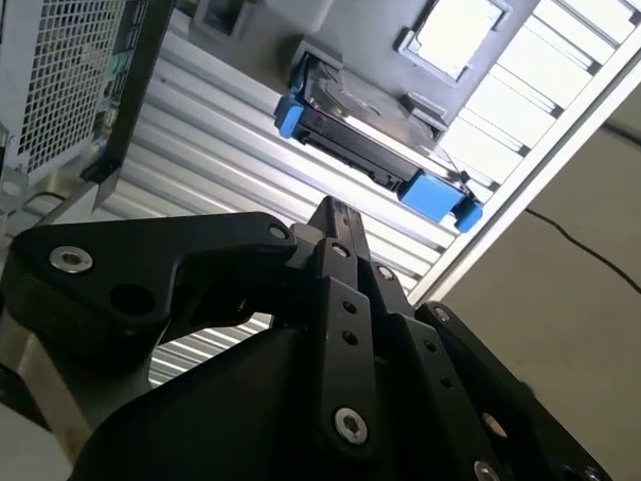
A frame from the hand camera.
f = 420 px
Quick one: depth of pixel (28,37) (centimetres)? 18.1 cm
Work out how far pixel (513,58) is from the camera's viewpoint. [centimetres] 32.5 cm
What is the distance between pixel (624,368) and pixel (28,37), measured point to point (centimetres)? 212.5 cm
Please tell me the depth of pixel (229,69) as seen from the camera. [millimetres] 331 mm
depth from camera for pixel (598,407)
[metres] 1.825 m
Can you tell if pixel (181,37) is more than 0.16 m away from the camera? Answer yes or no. yes
